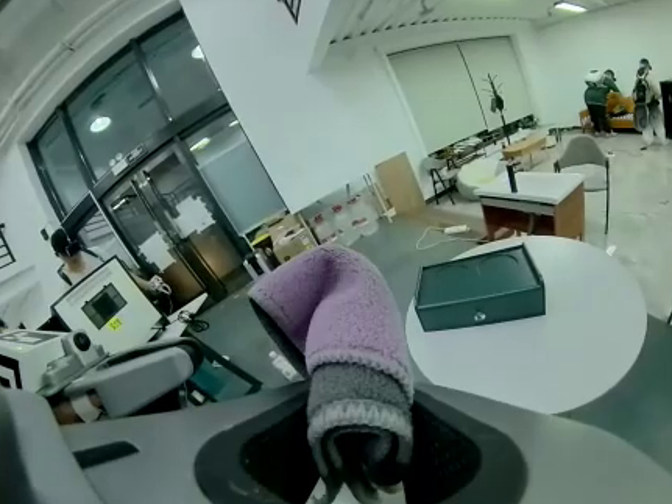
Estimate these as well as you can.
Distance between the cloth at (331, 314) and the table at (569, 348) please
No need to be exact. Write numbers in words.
thirty-nine centimetres

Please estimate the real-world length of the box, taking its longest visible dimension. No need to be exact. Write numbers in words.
twenty-three centimetres

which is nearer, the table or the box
the table

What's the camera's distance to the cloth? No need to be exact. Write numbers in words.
nine centimetres

